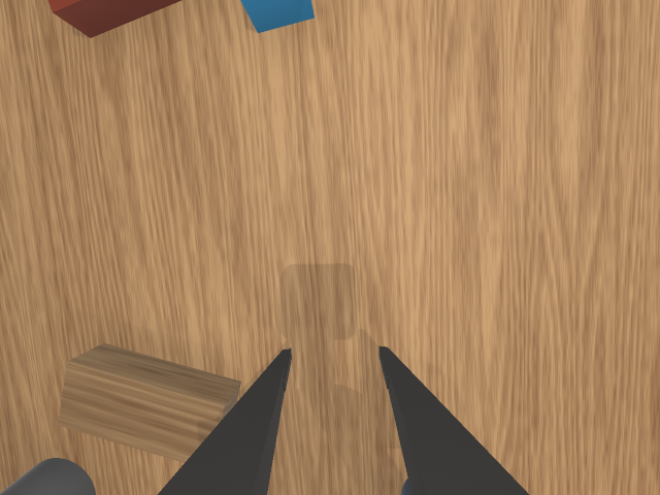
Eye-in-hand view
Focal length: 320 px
* **the block at 143,401 distance from lens:** 9 inches
* **distance from camera to the point at 37,476:** 10 inches
* **the point at 37,231 depth estimate:** 10 inches
* **sensor-to-point at 465,281 distance:** 9 inches
* **the point at 365,305 z-depth:** 9 inches
